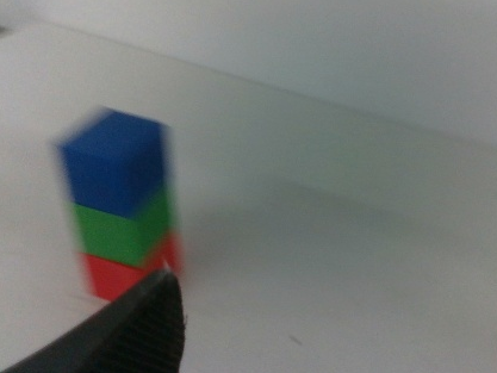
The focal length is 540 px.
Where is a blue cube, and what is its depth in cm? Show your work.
Pixel: (111, 154)
Edge pixels: (58, 146), (165, 176)
Size in the image = sqrt((165 - 58)**2 + (176 - 146)**2) = 111 px
True size ~ 7.0 cm
Distance from the camera = focal length * true size / size in the image = 540 * 7.0 / 111 = 34.1 cm
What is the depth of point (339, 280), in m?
0.460
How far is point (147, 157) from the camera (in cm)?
34.7
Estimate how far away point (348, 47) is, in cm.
65.7
